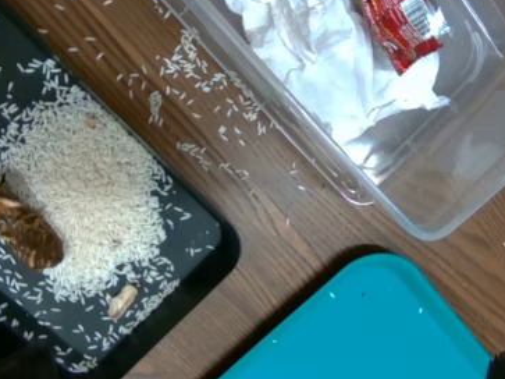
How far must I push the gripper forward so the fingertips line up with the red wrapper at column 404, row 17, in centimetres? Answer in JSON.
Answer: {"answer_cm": 27.2}
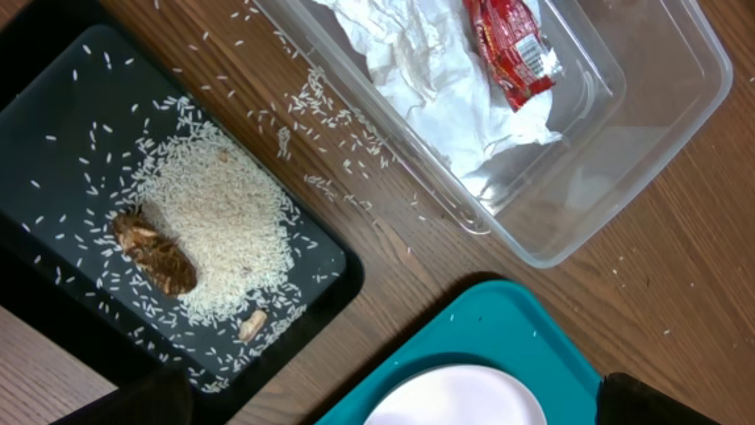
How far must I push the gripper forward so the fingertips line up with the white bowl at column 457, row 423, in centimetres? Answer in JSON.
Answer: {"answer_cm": 20.8}
